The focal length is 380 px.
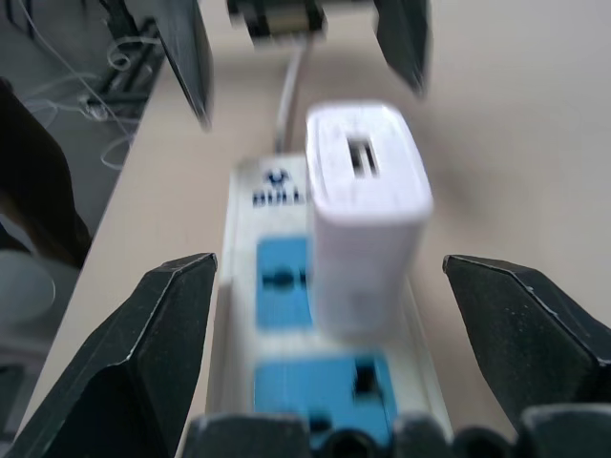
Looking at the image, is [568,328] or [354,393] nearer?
[568,328]

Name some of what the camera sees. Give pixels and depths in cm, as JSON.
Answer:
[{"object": "charger", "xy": [367, 210], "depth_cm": 8.0}]

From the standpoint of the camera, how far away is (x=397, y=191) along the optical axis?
0.272 feet

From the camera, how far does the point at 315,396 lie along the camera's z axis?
0.094 m

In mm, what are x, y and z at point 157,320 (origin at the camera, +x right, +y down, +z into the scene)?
(-25, 16, 65)

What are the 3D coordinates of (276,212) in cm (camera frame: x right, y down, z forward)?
(-0.8, -0.6, 13.2)

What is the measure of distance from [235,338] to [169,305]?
3.9cm

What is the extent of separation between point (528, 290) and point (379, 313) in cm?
3.8

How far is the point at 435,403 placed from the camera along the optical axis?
0.307 feet

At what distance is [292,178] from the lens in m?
0.142

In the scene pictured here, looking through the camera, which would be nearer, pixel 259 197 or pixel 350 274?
pixel 350 274

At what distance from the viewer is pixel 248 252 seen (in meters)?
0.122

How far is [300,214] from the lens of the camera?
5.16 inches

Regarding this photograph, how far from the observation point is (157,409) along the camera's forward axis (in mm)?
63

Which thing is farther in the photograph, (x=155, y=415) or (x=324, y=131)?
(x=324, y=131)

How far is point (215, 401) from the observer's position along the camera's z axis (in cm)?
9.6

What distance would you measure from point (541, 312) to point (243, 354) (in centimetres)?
7.1
